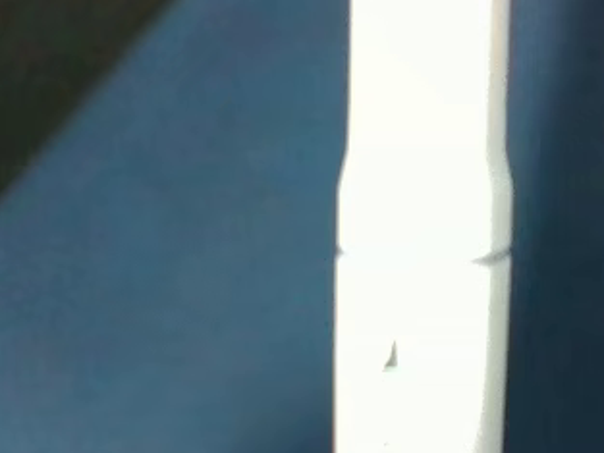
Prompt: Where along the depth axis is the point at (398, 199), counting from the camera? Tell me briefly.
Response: Close to 4 inches.

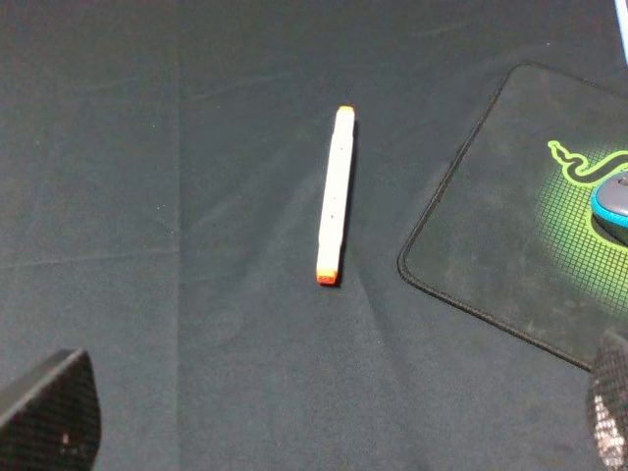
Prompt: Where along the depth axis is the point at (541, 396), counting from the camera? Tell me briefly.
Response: Close to 5 inches.

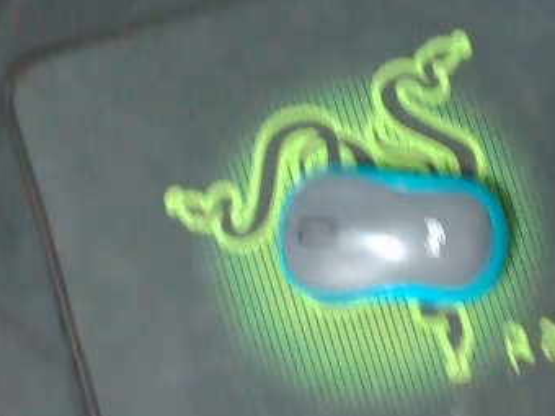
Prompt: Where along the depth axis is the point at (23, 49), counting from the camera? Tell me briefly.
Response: Close to 17 inches.

